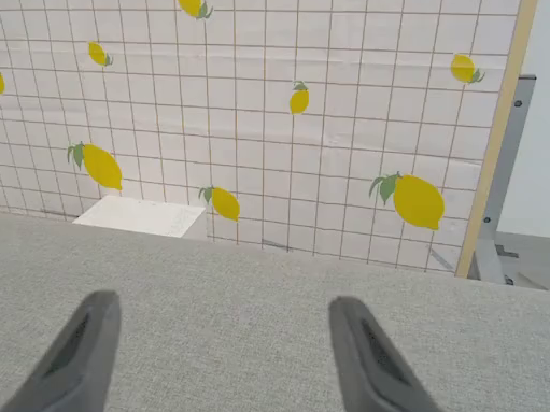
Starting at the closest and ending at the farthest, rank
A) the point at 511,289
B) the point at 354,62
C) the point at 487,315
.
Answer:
the point at 487,315 < the point at 511,289 < the point at 354,62

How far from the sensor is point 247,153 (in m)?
0.942

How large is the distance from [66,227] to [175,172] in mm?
524

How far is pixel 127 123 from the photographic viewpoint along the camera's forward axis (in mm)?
974

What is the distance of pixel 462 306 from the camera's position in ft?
1.253

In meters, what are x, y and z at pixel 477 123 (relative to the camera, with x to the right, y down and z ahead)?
(0.292, -0.118, 0.832)

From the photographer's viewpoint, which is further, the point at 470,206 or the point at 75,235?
the point at 470,206

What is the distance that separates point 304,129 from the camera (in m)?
0.901

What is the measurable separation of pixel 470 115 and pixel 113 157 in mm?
620

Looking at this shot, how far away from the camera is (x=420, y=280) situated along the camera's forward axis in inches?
16.22

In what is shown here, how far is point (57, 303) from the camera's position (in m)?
0.354

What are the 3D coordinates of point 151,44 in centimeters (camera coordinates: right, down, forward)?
(-20.6, -26.9, 90.0)

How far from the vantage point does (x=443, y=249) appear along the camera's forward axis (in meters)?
0.926

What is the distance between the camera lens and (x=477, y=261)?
3.157 ft

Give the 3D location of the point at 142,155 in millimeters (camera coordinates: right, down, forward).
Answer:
(-247, -95, 995)

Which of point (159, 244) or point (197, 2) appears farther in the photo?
point (197, 2)

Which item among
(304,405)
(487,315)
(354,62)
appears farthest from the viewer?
(354,62)

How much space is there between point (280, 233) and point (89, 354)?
90.3cm

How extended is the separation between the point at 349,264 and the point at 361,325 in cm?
33.7

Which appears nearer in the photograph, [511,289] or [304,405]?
[304,405]

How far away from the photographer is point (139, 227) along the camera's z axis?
932 millimetres

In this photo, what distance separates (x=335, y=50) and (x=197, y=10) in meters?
0.224

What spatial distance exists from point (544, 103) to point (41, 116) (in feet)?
2.967
